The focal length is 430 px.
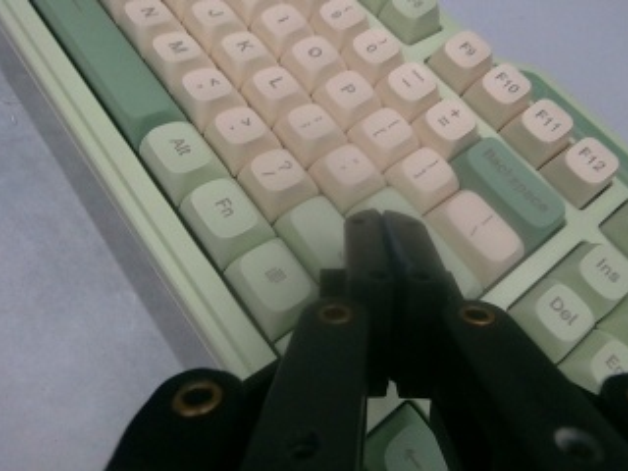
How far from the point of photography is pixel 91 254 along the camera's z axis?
13.5cm

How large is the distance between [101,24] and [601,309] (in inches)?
6.93

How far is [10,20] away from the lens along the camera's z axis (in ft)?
0.491

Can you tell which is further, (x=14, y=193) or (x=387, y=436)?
(x=14, y=193)

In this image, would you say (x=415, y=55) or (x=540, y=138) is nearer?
(x=540, y=138)

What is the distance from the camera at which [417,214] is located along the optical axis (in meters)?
0.121

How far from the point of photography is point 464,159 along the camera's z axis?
0.129 metres

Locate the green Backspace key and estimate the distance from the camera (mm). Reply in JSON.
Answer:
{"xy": [507, 185], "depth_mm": 125}

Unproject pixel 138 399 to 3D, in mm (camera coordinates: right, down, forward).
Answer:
(-47, 44, 118)

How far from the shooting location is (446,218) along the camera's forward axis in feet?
0.397

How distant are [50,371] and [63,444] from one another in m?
0.019

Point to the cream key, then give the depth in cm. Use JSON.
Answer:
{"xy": [473, 228], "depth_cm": 11.9}

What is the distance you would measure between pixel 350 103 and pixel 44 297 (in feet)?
0.354

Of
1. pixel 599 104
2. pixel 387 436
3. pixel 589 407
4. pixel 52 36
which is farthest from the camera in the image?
pixel 599 104

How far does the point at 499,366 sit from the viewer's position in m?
0.059

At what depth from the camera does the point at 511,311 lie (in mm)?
116

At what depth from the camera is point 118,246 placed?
0.450 feet

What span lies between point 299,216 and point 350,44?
0.234 feet

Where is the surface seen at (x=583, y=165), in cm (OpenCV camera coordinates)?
(8.5, -2.2, 12.8)
